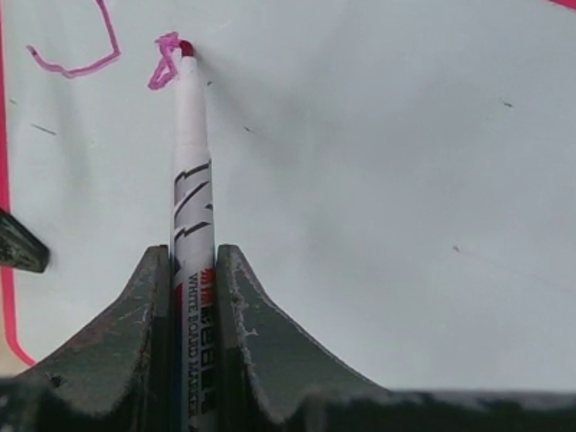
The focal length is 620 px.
Which is farther away in this picture, the surface at (140, 77) or the surface at (503, 337)? The surface at (503, 337)
The surface at (421, 219) from the surface at (503, 337), distance, in inches? About 2.3 inches
How far is the surface at (196, 234) to the surface at (140, 77), in inches? About 3.1 inches
